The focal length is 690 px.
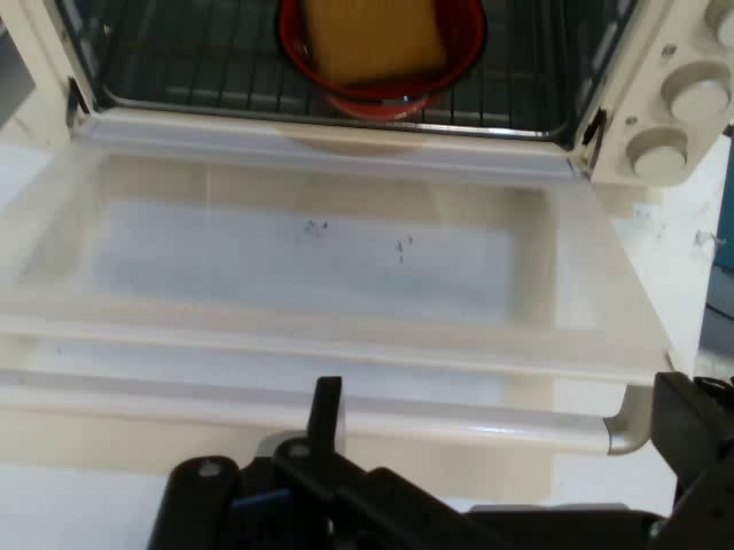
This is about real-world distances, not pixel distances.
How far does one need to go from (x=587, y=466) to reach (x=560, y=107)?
0.272 metres

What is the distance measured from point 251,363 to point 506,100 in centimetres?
28.7

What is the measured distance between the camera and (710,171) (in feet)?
1.942

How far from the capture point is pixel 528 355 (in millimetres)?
340

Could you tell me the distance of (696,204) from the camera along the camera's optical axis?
1.890ft

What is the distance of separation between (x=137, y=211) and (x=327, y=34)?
204 mm

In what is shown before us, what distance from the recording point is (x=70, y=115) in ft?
1.741

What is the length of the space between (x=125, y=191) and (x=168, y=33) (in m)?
0.135

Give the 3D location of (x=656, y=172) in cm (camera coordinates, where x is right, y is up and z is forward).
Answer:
(21.3, 7.5, 51.6)

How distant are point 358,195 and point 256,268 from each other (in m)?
0.104

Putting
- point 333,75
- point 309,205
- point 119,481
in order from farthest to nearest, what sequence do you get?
point 309,205 → point 333,75 → point 119,481

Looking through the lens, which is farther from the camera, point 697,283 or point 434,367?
point 697,283

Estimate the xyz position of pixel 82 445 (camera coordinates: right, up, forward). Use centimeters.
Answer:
(-19.0, -11.4, 46.6)

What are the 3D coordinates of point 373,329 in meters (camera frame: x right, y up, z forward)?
(0.003, -0.028, 0.348)

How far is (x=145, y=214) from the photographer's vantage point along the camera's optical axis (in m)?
0.554

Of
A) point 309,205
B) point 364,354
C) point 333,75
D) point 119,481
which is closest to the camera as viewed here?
point 364,354

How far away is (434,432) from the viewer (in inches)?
13.93

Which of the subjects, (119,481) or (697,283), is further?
(697,283)

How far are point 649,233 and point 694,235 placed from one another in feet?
0.117

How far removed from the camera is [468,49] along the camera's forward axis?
51.2cm

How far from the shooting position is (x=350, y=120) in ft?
1.757

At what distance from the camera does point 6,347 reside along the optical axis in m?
0.497

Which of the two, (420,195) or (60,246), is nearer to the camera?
(60,246)
